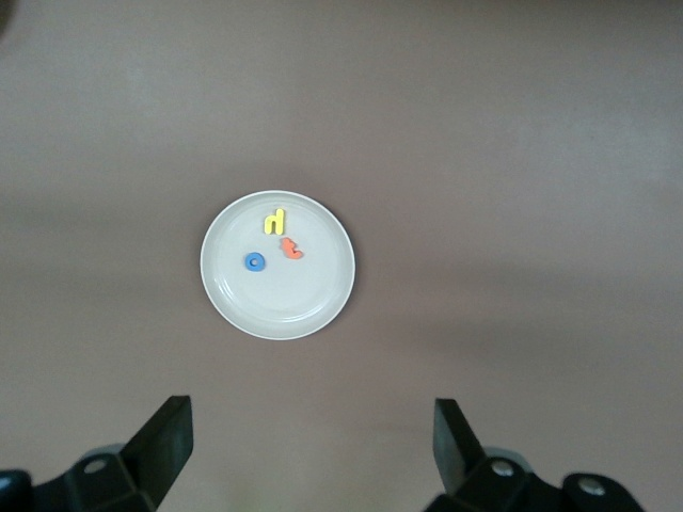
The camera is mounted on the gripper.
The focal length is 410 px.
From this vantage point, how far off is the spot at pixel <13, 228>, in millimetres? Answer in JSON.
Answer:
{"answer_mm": 551}
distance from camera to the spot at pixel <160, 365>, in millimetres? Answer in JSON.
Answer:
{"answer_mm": 592}
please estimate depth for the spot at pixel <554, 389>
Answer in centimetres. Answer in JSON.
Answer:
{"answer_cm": 59.3}
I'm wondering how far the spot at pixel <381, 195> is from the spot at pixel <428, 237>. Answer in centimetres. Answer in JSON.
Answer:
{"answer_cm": 8.3}
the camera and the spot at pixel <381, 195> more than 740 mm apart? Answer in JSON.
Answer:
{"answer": false}
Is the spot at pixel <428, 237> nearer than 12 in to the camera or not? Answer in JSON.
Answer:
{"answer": false}
